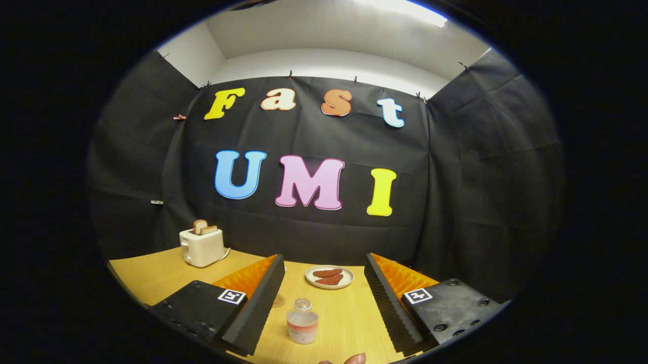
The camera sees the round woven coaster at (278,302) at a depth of 352 mm.
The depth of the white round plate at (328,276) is 575 mm.
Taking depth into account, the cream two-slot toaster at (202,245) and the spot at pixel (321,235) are 576 mm apart.
